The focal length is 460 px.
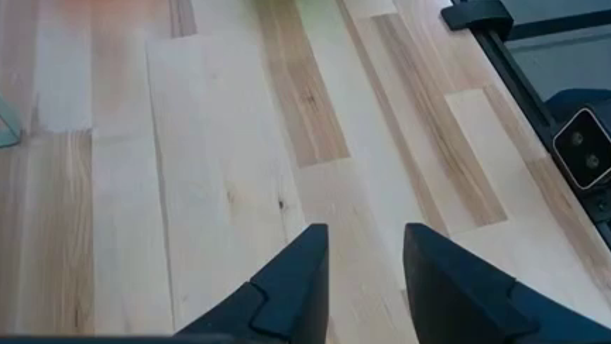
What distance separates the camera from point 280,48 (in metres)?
0.384

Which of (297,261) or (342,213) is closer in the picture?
(297,261)

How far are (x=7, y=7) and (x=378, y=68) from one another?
1.095 ft

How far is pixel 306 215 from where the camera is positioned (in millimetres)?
304

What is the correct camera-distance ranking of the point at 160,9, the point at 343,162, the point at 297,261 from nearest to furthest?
the point at 297,261
the point at 343,162
the point at 160,9

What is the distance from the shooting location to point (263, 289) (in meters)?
0.072

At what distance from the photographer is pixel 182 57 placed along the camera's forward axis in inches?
14.96

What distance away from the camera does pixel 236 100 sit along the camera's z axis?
35.5cm

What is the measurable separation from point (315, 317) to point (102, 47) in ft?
1.231

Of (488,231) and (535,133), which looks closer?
(488,231)

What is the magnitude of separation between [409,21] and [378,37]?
35 mm

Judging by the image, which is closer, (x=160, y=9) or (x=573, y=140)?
(x=573, y=140)

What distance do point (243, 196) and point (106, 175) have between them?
0.319ft

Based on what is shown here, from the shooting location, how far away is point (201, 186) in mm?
316

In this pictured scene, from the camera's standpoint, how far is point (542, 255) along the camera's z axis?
0.285 m

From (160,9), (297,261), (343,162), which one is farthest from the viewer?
(160,9)

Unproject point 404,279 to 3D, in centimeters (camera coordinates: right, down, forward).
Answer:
(6.1, 6.6, 27.9)

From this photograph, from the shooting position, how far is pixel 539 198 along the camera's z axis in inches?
12.05

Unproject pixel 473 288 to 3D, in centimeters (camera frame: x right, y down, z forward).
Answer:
(2.7, 1.8, 7.1)

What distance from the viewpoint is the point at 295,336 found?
0.203 ft

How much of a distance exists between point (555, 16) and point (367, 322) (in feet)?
5.691

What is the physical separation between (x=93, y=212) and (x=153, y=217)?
4.0 cm

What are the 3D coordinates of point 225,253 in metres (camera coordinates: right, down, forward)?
(-0.050, 0.051, 0.291)
